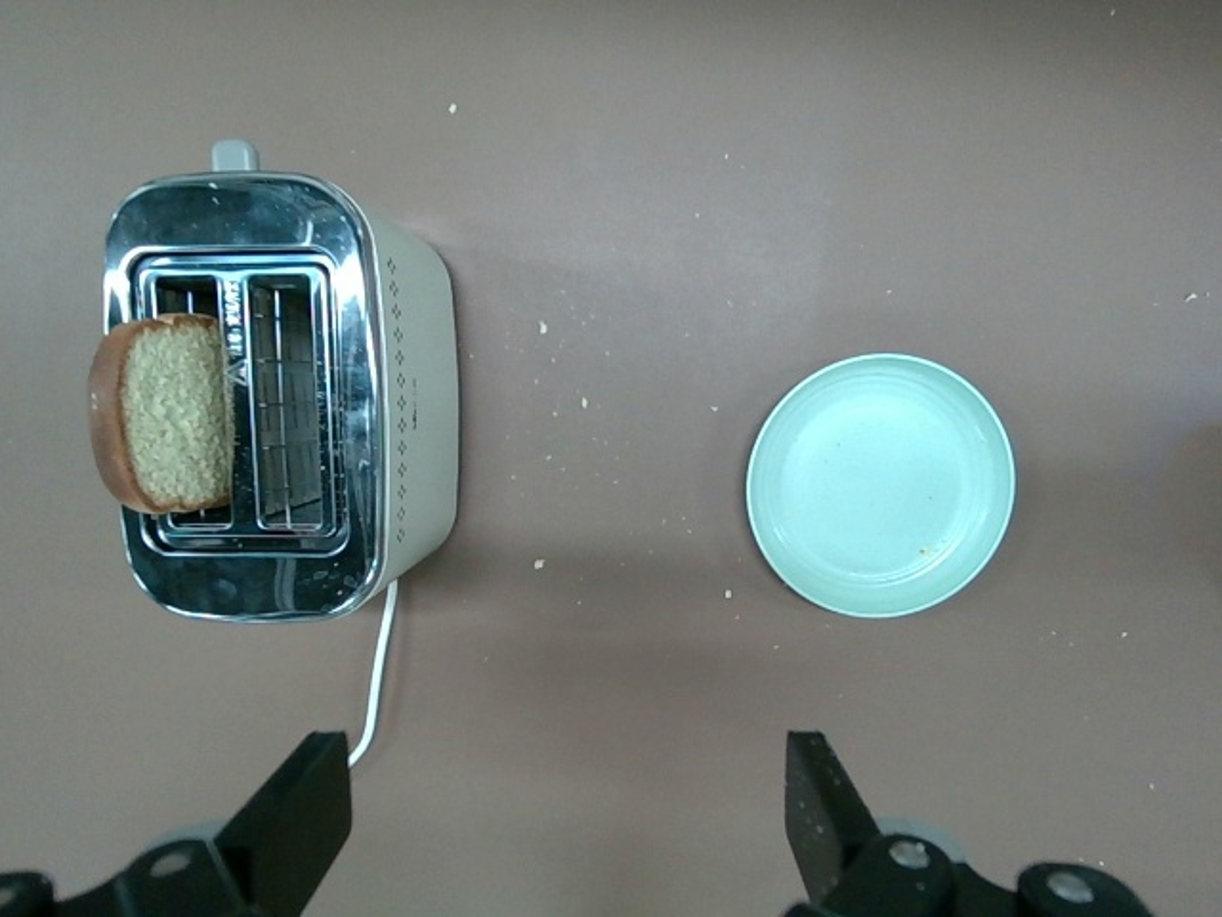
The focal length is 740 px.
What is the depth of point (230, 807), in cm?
62.4
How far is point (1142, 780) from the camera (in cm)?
58.5
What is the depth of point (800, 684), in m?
0.59
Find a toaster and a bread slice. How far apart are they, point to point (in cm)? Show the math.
Toaster: at (329, 300), depth ≈ 39.1 cm
Bread slice: at (159, 392), depth ≈ 37.7 cm
Difference across the image ≈ 9.6 cm
Depth difference = 39.1 - 37.7 = 1.4 cm
Straight-line distance = √(difference across the image² + depth difference²) = √(9.6² + 1.4²) = 9.7 cm
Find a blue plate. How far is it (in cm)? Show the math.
Position in the image: (881, 472)
Edge pixels: (747, 485), (1014, 485)
Size in the image = 1014 - 747 = 267 px
Real size ≈ 19.9 cm
Distance = focal length × real size / size in the image = 740 × 19.9 / 267 = 55.2 cm
